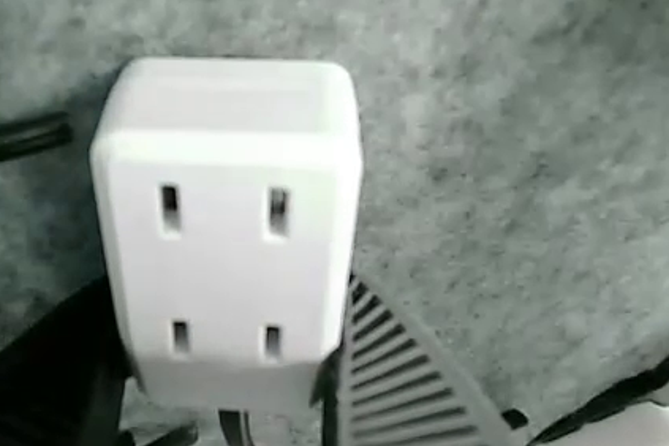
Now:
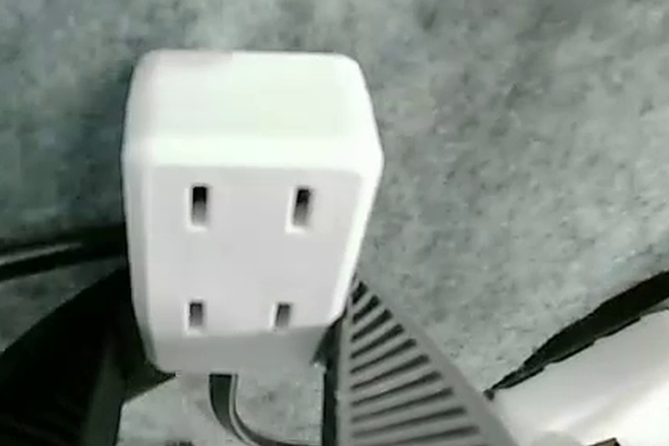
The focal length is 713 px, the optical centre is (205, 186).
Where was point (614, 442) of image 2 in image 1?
out of view
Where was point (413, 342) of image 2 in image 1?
on the gripper
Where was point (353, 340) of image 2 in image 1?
on the gripper
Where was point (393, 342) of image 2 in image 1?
on the gripper
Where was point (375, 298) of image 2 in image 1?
on the gripper
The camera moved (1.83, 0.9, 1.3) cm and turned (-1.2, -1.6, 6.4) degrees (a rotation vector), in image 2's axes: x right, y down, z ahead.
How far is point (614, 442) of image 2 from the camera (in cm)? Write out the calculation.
Match in image 1: out of view, so can't triangulate
Estimated depth ≈ 20.9 cm
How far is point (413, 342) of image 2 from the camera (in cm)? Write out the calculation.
Match in image 1: it moves with the camera, so can't triangulate
Estimated depth ≈ 10.4 cm
